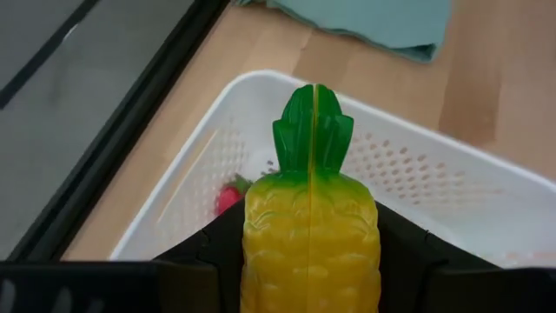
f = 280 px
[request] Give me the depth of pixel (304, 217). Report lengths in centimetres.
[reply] 6.6 cm
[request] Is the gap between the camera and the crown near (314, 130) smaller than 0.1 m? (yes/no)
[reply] Yes
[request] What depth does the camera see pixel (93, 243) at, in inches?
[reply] 8.4 in
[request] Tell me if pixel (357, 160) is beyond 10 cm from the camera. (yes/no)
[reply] Yes
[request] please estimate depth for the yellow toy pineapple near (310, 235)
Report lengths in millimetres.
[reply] 65 mm
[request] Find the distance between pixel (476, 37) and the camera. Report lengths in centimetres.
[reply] 28.8 cm
